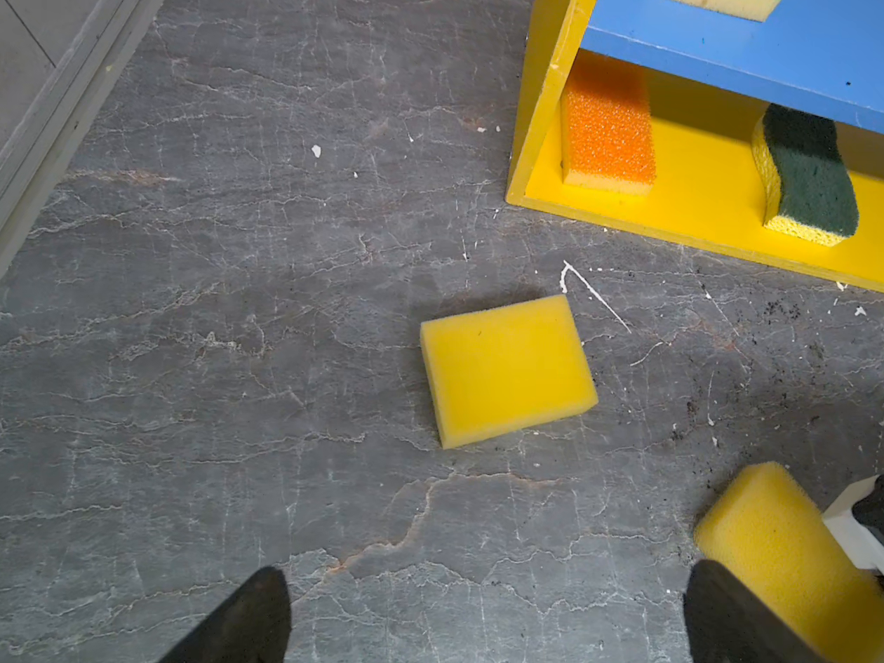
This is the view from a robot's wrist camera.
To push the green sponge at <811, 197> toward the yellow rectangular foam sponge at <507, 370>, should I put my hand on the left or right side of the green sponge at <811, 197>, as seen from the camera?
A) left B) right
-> B)
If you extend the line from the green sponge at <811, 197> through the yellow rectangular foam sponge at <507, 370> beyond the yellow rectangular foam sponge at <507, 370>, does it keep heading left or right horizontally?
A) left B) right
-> A)
